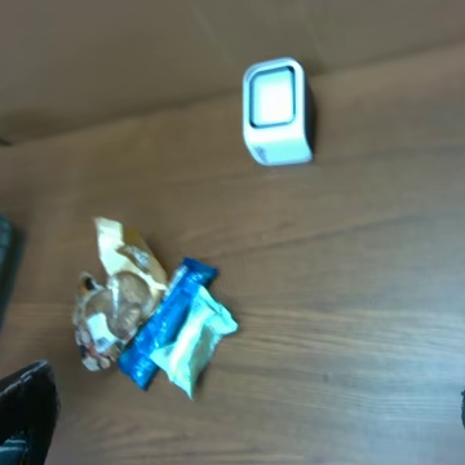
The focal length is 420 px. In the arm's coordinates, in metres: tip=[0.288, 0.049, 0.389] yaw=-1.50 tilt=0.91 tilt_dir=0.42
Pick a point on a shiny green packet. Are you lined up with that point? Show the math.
Shiny green packet: at (182, 357)
Spot straight below the gripper: (414, 405)
Gap right in the image: about -0.262 m
Gap up in the image: about 0.054 m
Image right, in the arm's axes = (cos(yaw), sin(yaw)) = (cos(-1.50), sin(-1.50)) = (0.071, -0.997)
Image up, in the arm's axes = (-sin(yaw), cos(yaw)) = (0.997, 0.071)
Move = gap right * image right + gap up * image up = -0.262 * (0.071, -0.997) + 0.054 * (0.997, 0.071) = (0.035, 0.265) m
New position = tip + move = (0.288, 0.049) + (0.035, 0.265) = (0.323, 0.314) m
Length of the move = sqrt(0.035^2 + 0.265^2) = 0.267 m
Lined up (within 0.02 m)? 0.267 >= 0.02, so no
